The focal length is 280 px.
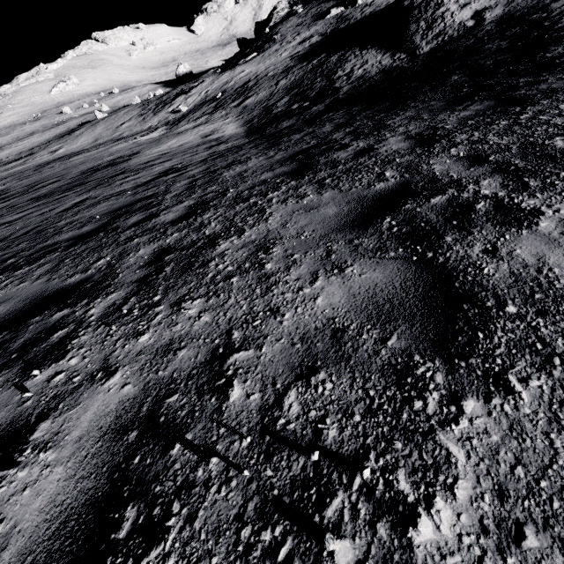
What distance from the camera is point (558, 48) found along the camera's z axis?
7629 millimetres

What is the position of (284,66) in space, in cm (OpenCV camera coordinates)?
(20, -1945, 2545)

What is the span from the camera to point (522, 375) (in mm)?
1349

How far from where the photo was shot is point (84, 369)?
214 centimetres

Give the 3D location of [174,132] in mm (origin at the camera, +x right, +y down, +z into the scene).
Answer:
(-7843, -10941, 20656)

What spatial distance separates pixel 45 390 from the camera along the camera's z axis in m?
2.05

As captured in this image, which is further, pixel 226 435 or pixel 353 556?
pixel 226 435

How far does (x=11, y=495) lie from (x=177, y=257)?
2358mm

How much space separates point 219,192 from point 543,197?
15.3 feet

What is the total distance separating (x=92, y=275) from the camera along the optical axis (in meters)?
3.56

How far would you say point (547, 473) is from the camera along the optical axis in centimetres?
105

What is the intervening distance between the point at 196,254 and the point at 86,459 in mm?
2197

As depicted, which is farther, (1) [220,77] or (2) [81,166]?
(1) [220,77]

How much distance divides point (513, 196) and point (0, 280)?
6671 mm

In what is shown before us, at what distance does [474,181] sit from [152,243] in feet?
13.2

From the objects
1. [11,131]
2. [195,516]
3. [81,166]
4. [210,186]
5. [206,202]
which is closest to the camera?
[195,516]

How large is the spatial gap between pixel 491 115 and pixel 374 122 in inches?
118

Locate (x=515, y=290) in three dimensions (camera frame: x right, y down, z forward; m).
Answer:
(1.46, 0.05, 1.76)

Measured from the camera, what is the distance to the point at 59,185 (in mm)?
13258

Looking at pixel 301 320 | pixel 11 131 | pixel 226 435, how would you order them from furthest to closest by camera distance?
pixel 11 131, pixel 301 320, pixel 226 435

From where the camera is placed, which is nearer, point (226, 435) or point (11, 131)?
point (226, 435)

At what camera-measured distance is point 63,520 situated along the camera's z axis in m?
1.32

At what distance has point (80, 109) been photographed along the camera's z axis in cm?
7012
